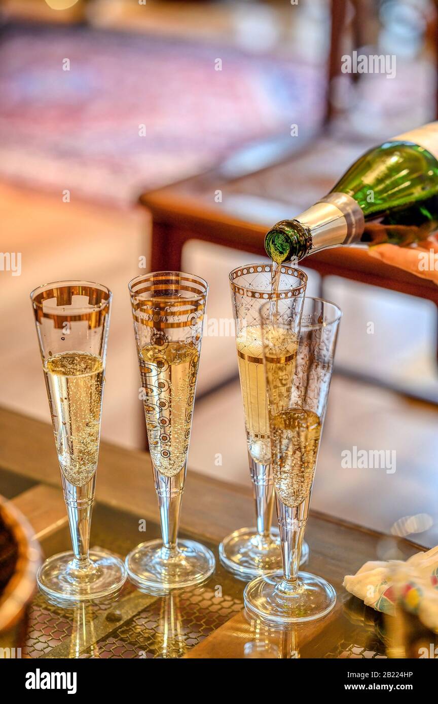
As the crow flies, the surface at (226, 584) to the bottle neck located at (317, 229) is 299 mm.
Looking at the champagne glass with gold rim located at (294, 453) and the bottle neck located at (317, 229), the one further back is the bottle neck.
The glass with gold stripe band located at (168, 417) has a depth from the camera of 1076 mm.
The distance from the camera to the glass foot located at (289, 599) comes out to 1102 mm.
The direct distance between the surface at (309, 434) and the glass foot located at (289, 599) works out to 154 mm.
